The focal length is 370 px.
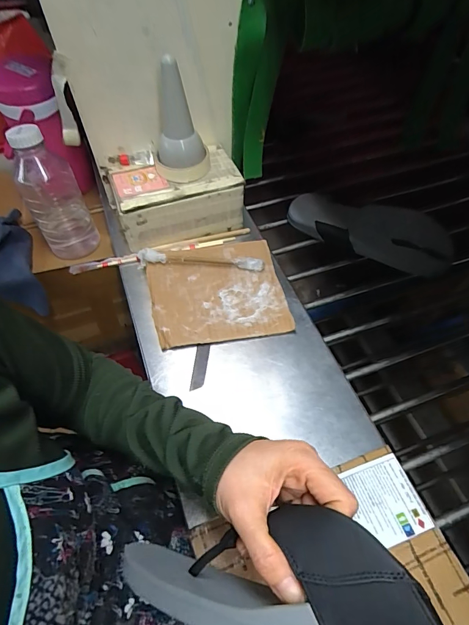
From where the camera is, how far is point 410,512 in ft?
1.229

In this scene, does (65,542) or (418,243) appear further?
(418,243)

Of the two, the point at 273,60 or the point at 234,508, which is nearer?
the point at 234,508

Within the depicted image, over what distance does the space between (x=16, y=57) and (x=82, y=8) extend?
349 mm

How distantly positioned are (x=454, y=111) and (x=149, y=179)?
0.715 metres

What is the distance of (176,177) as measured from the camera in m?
0.543

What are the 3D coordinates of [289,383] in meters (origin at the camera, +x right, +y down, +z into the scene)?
(0.069, 0.090, 0.461)

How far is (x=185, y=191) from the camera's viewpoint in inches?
21.43

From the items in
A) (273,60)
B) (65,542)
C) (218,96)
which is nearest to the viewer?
(65,542)

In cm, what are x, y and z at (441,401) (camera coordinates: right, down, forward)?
(59.4, 25.4, 104.9)

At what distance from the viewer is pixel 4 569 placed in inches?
7.39

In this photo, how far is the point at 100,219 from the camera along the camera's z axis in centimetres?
77.7

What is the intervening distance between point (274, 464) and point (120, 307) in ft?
2.232

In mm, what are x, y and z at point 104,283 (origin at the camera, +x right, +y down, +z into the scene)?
(-265, -59, 749)

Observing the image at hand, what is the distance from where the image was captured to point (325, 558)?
0.636 ft

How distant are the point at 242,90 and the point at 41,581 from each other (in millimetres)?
666

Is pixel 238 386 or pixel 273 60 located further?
pixel 273 60

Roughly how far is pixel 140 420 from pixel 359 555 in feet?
0.629

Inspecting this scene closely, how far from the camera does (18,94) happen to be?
0.604m

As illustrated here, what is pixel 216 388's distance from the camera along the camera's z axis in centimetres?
45.7

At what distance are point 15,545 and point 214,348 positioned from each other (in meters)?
0.316

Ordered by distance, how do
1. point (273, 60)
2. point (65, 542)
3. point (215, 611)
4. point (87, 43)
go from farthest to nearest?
1. point (273, 60)
2. point (87, 43)
3. point (65, 542)
4. point (215, 611)

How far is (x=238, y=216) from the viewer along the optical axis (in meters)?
0.600
